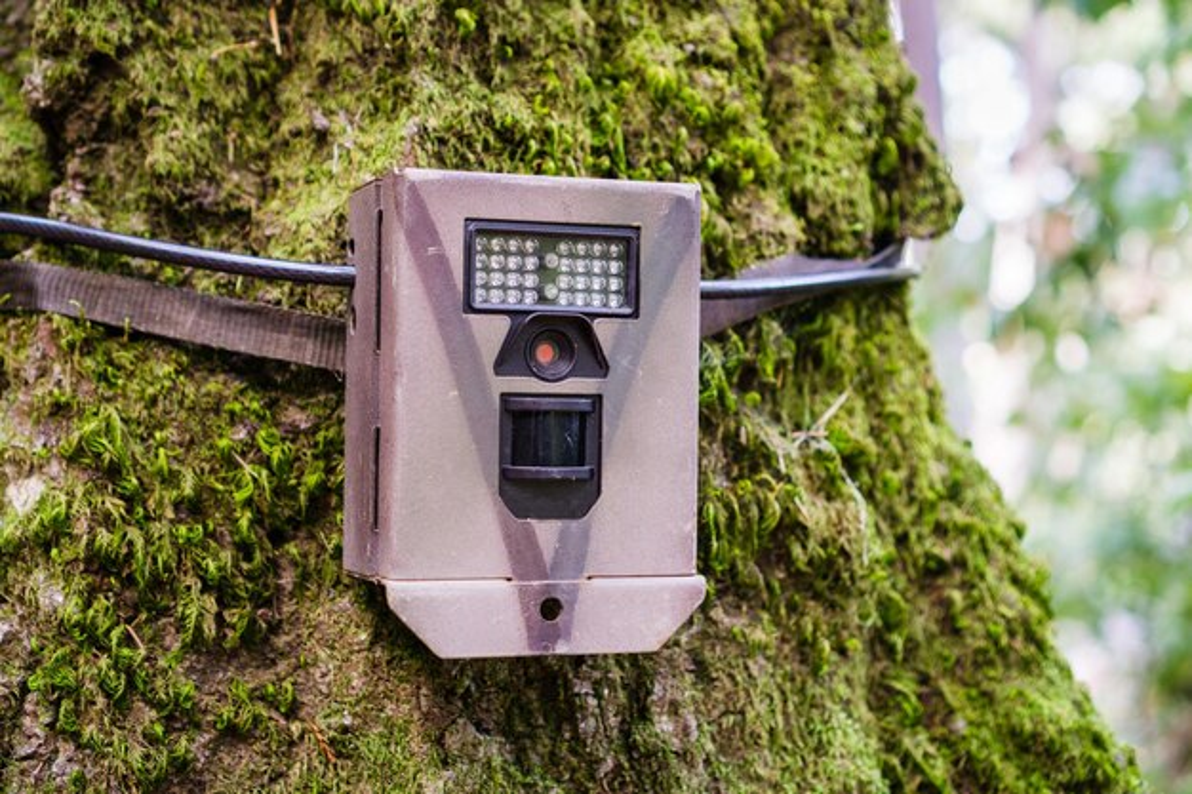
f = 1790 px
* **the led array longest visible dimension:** 2.4 in
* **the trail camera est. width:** 5.3 in
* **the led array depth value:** 27.3 in
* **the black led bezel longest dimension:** 2.6 in
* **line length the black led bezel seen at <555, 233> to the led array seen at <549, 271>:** 0.6 in
